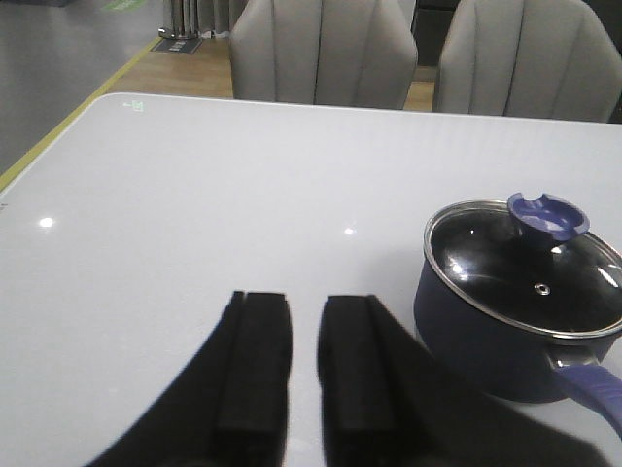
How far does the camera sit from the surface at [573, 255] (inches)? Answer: About 15.8 in from the camera.
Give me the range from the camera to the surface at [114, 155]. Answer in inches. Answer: It's roughly 26.6 in from the lens.
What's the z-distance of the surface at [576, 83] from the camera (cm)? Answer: About 125.3 cm from the camera.
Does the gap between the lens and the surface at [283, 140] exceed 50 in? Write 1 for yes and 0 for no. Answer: 0
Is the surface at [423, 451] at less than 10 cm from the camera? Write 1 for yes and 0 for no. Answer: 1
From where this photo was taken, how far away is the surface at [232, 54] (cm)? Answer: Depth: 120.3 cm.
